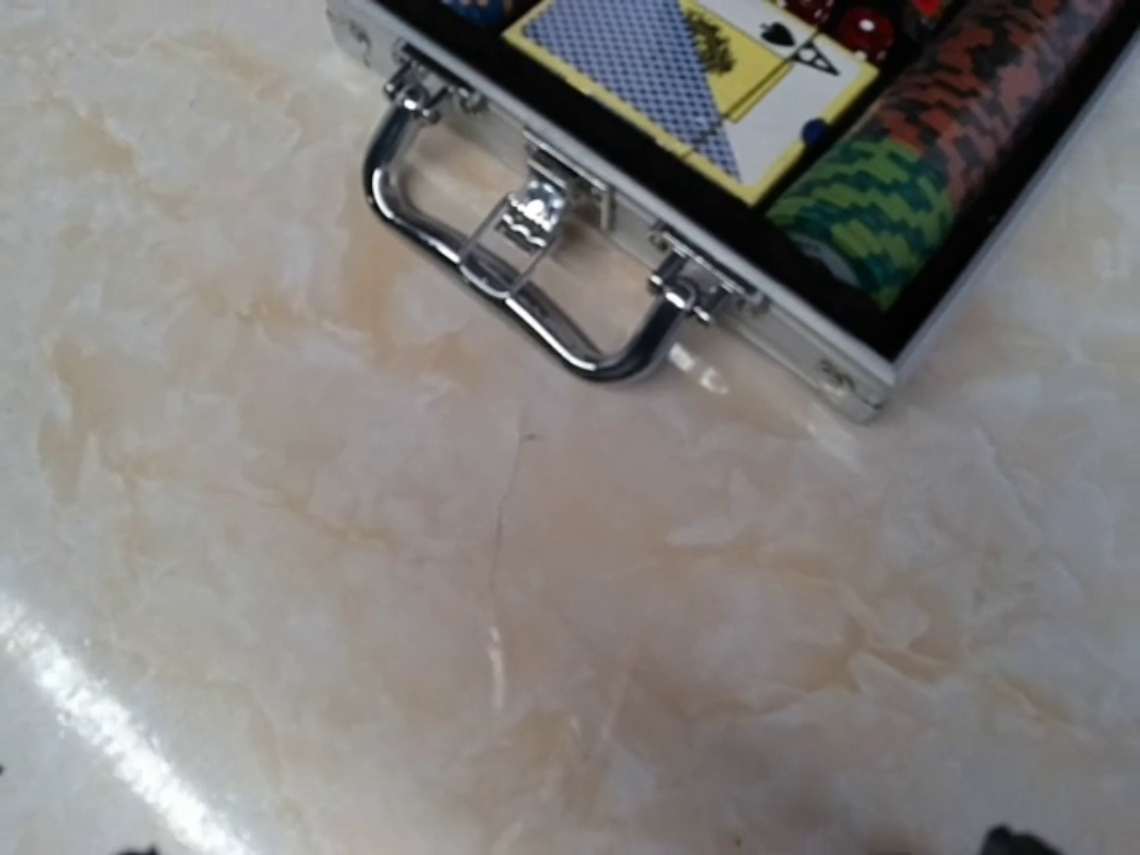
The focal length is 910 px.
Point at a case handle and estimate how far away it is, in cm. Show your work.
Position in the image: (528, 218)
Opposite edges: (476, 294), (561, 183)
Size in pixels = sqrt((561 - 476)^2 + (294 - 183)^2) = 140 px
Physical size ≈ 3.7 cm
Distance from the camera = focal length * physical size / size in pixels = 910 * 3.7 / 140 = 24.1 cm
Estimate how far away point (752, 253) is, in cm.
21.8
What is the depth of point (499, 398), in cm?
24.2
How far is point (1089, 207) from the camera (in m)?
0.260
